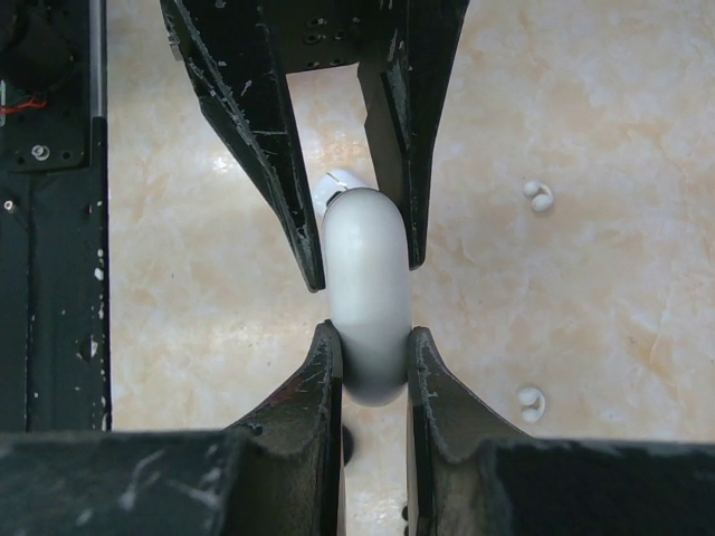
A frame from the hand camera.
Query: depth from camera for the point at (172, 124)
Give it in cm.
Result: about 45.1 cm
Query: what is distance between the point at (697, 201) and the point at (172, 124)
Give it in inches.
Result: about 18.6 in
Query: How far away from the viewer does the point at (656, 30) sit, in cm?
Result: about 42.7 cm
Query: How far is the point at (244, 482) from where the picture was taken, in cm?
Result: about 3.3 cm
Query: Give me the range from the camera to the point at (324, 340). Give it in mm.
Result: about 127 mm
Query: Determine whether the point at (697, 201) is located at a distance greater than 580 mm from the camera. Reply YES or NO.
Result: NO
